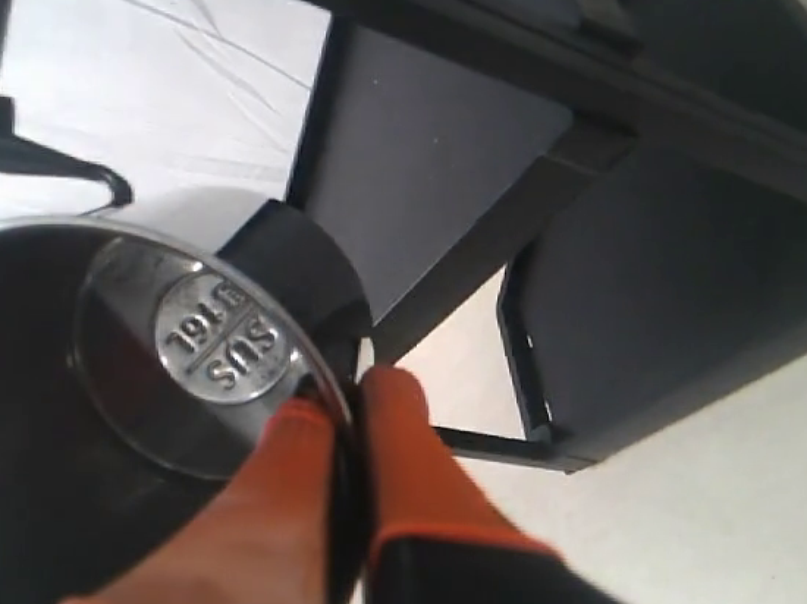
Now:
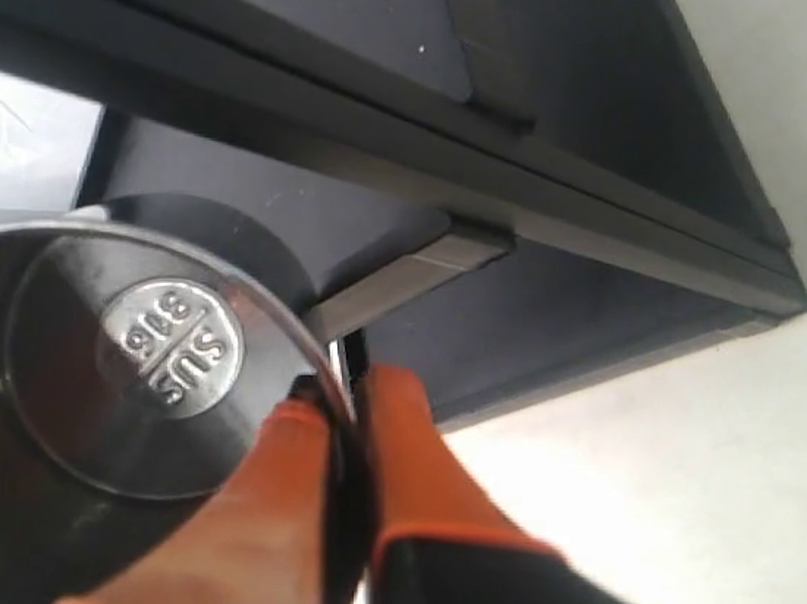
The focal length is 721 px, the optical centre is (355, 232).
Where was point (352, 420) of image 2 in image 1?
on the gripper
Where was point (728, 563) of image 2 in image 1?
out of view
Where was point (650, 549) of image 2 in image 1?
out of view
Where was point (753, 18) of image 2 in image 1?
out of view
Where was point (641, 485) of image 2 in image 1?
out of view
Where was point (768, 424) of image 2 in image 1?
out of view
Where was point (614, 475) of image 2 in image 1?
out of view
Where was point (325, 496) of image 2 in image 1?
on the gripper
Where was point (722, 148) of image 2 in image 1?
out of view
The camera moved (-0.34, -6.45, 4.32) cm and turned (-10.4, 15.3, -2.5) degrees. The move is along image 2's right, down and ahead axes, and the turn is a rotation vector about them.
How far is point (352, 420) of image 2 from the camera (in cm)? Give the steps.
Same point in image 1: it moves with the camera, so can't triangulate
Depth by eye ~ 10.5 cm
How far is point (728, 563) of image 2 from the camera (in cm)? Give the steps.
Same point in image 1: out of view, so can't triangulate
Depth by eye ~ 25.5 cm
